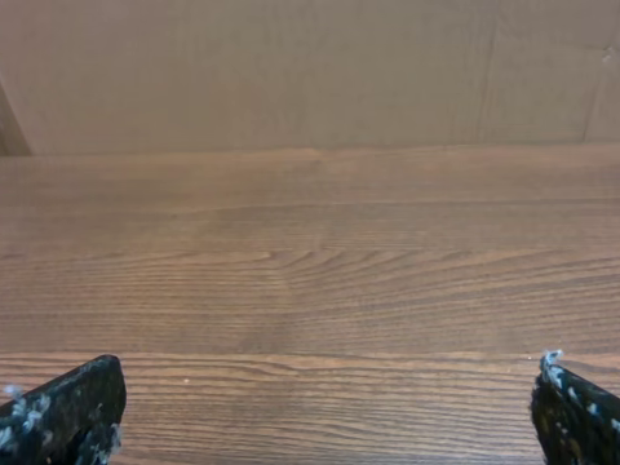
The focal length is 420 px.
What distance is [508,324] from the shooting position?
302mm

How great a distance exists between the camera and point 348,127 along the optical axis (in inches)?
23.54

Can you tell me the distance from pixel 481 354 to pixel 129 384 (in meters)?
0.241

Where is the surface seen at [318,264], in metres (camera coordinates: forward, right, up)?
(0.384, 0.008, -0.029)

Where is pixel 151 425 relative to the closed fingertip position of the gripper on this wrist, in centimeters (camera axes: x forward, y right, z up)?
(16.7, -10.2, -8.5)

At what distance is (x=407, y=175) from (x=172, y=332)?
33.3 centimetres

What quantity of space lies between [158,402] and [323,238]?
0.684 feet

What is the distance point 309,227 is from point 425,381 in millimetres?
210

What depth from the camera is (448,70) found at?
21.28 inches

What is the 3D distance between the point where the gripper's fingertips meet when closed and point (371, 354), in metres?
0.207

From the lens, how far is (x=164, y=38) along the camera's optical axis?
0.562m

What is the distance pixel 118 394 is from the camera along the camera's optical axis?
96 mm

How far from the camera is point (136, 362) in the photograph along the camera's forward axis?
30.6 centimetres

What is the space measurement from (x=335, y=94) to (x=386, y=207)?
204 mm

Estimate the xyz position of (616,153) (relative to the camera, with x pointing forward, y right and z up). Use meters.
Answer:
(0.531, 0.409, 0.106)

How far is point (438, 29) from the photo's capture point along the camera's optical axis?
516mm

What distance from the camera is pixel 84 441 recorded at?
0.278 feet

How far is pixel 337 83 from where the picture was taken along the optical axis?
0.566 m

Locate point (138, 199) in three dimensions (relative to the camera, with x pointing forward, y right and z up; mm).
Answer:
(522, -207, 40)

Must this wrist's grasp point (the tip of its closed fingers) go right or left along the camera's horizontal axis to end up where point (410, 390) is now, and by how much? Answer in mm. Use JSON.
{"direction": "right", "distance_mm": 59}

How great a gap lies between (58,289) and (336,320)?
0.252m

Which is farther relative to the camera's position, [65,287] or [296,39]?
[296,39]

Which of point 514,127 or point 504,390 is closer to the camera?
point 504,390

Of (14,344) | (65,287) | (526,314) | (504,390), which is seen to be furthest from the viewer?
(65,287)

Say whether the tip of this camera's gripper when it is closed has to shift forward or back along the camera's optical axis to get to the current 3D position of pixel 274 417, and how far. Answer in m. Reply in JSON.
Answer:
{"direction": "forward", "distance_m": 0.163}

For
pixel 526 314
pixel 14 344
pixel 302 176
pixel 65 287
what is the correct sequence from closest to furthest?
1. pixel 526 314
2. pixel 14 344
3. pixel 65 287
4. pixel 302 176

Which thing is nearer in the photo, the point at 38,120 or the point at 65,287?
the point at 65,287
